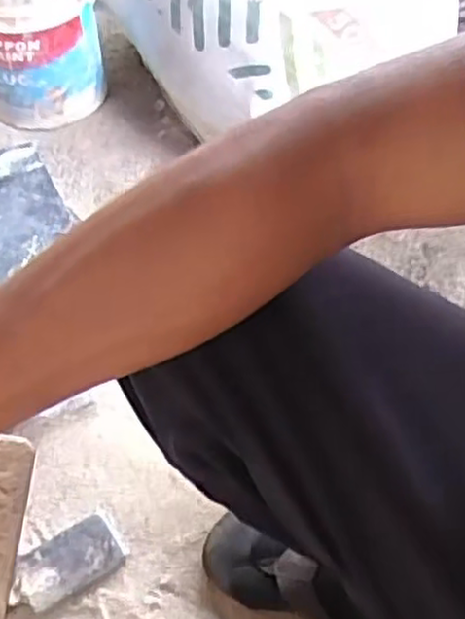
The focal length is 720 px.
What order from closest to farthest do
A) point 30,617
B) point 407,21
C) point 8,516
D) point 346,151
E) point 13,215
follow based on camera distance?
point 346,151 → point 8,516 → point 30,617 → point 13,215 → point 407,21

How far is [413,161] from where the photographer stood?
0.276 m

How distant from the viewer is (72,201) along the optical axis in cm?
93.8

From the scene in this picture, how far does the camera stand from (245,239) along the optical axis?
28.9cm

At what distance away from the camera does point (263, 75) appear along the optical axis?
0.881 m

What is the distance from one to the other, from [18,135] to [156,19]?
0.246 metres

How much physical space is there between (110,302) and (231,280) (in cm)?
5.0

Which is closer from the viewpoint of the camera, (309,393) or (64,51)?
(309,393)

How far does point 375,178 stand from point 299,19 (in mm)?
685

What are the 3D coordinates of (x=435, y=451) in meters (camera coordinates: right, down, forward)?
(0.099, 0.069, 0.348)

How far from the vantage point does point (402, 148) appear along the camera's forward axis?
0.277 m

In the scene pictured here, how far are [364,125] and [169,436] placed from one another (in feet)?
0.672

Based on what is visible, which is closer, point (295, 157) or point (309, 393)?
point (295, 157)

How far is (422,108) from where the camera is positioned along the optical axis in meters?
0.276

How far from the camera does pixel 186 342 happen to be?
316 mm

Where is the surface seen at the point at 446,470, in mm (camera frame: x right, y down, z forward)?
(103, 78, 345)

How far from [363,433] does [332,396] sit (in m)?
0.023

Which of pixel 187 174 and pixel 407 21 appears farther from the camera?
pixel 407 21

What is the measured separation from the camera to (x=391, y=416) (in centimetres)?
35.1

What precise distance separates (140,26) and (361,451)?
79.5cm

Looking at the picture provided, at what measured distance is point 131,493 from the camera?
0.718m

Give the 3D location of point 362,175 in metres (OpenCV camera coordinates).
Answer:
(0.053, -0.054, 0.284)

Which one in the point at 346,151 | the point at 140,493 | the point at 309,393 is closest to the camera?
the point at 346,151
